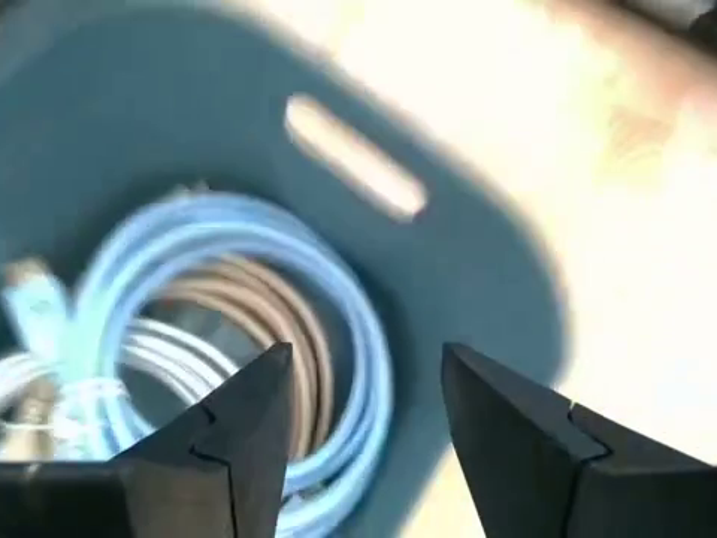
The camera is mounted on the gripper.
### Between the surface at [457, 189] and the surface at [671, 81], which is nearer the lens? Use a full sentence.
Looking at the surface at [671, 81] and the surface at [457, 189], the camera sits closer to the surface at [457, 189].

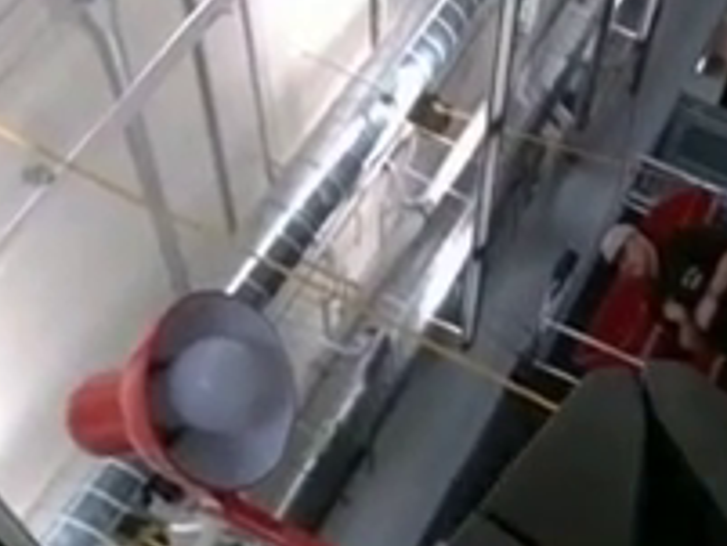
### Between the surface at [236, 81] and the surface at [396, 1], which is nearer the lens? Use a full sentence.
Looking at the surface at [396, 1] and the surface at [236, 81], the camera sits closer to the surface at [236, 81].

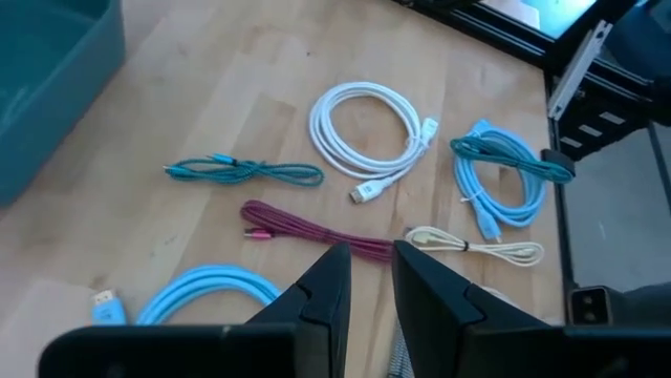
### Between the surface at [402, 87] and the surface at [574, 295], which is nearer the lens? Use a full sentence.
Looking at the surface at [574, 295] and the surface at [402, 87], the camera sits closer to the surface at [574, 295].

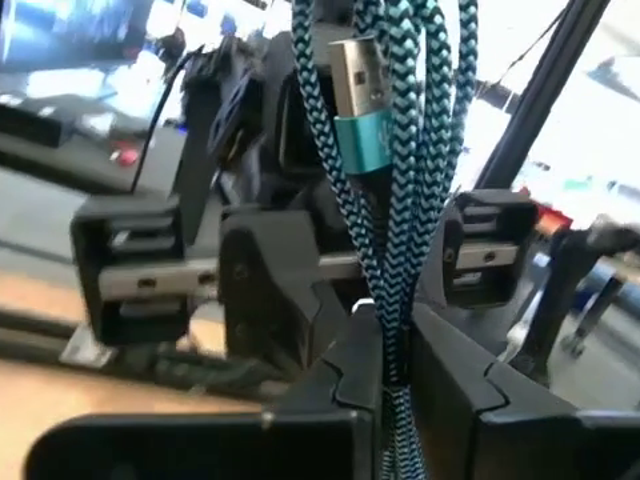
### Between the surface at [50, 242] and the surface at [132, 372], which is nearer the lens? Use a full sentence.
Looking at the surface at [132, 372] and the surface at [50, 242], the camera sits closer to the surface at [132, 372].

